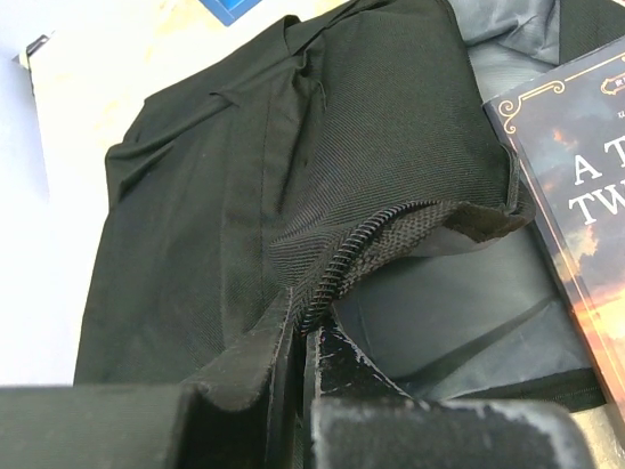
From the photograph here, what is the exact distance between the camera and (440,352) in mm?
235

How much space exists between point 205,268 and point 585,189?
21.6cm

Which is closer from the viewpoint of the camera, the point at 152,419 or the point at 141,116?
the point at 152,419

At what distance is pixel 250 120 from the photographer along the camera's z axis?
1.018 feet

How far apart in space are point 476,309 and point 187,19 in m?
0.40

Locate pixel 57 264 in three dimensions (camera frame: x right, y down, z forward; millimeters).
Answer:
(-256, 30, 456)

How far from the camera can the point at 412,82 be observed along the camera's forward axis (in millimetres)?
233

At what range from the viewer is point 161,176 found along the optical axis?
35.6cm

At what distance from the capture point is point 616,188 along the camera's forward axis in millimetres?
196

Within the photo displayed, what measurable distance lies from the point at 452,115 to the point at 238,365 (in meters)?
0.18

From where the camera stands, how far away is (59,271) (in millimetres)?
451

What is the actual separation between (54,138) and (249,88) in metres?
0.30

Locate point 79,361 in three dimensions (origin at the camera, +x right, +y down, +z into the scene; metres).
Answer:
(-0.166, 0.090, 0.323)

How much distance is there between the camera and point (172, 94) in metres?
0.39

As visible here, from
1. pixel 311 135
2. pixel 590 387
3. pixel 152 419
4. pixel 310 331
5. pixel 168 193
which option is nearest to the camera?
pixel 152 419

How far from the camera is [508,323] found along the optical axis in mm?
219

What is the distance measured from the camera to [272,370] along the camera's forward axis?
8.0cm

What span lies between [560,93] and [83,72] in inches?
19.62

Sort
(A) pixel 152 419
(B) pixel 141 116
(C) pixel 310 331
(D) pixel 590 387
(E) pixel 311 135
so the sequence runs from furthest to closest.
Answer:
(B) pixel 141 116
(E) pixel 311 135
(D) pixel 590 387
(C) pixel 310 331
(A) pixel 152 419

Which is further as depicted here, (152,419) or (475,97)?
(475,97)

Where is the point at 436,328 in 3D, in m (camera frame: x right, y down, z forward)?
(0.067, 0.051, 0.240)

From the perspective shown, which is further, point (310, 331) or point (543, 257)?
point (543, 257)

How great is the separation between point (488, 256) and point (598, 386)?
0.254ft
